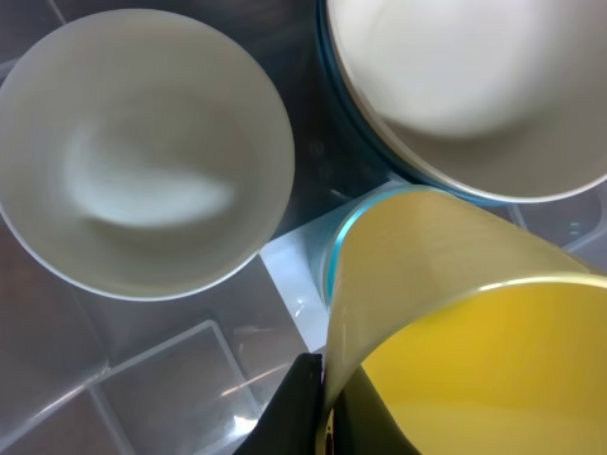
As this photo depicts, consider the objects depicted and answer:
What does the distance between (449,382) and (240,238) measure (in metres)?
0.110

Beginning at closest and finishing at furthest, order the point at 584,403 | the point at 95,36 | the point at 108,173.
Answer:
the point at 584,403
the point at 95,36
the point at 108,173

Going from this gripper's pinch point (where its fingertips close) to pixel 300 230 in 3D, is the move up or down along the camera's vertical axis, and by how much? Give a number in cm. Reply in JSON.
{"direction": "up", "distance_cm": 3.2}

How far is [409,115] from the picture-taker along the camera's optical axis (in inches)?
9.40

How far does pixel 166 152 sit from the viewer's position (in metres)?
0.231

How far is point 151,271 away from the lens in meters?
0.199

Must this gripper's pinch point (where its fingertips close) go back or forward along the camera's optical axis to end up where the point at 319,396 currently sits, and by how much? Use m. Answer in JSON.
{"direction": "back", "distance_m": 0.018}

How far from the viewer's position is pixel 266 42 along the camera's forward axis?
24.7 centimetres

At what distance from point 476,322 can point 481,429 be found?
0.112 feet

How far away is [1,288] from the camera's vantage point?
22.4 cm

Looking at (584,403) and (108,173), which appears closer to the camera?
(584,403)

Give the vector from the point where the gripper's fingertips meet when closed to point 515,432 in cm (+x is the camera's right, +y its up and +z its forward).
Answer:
(6.0, -2.6, 2.2)

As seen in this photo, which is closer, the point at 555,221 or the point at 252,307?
the point at 252,307

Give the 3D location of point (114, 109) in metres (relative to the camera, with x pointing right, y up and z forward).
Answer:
(-0.098, 0.061, 0.216)

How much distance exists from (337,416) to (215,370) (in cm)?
18.9

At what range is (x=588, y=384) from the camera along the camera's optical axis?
108 millimetres

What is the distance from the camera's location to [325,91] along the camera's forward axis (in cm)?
25.3

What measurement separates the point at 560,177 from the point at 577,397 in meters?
0.112

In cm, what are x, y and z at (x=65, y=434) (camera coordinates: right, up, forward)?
(-13.2, -11.5, 23.0)

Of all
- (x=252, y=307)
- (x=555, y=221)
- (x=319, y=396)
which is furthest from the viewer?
(x=555, y=221)

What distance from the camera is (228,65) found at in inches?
7.33

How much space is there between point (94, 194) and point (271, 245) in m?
0.099

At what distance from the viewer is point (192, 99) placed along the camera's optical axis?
0.734 ft

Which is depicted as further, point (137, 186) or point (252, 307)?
point (252, 307)

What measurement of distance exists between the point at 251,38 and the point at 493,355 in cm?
21.4

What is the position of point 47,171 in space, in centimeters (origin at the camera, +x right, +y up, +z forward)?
(-12.0, 2.6, 19.5)

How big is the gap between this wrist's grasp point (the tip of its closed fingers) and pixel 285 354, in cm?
16.1
